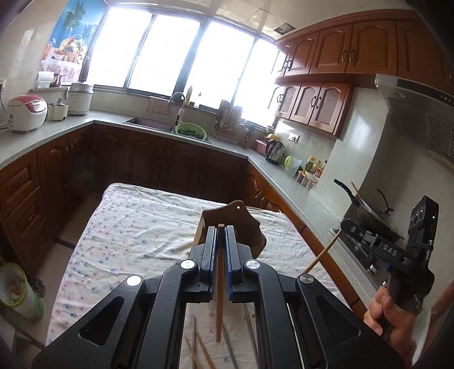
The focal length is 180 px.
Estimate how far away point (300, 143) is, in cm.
168.3
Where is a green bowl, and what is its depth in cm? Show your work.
Pixel: (189, 130)
Opposite edges: (176, 126), (206, 133)
Size in the image = √((206 − 176)² + (133 − 126)²) = 31 px
Actual size ≈ 30.4 cm
Depth = focal length × actual size / size in the image = 180 × 30.4 / 31 = 176.5 cm
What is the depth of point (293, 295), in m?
0.060
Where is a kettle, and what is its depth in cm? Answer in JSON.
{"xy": [275, 148], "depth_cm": 163.4}
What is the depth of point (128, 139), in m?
1.292
